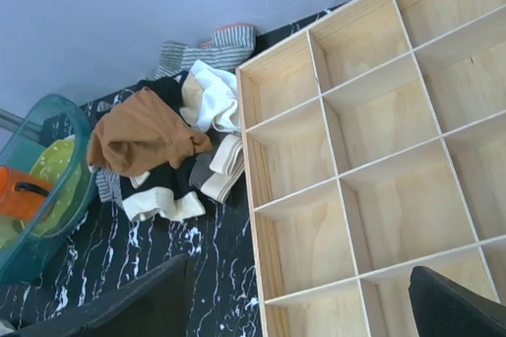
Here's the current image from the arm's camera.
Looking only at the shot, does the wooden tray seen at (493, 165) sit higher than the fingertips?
Yes.
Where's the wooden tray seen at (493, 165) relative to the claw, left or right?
From the hand's current position, the wooden tray seen at (493, 165) is to the right.
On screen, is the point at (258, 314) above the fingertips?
No.
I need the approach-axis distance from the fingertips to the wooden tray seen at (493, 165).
For the fingertips to be even with the wooden tray seen at (493, 165), the arm must advance 8.0 in.
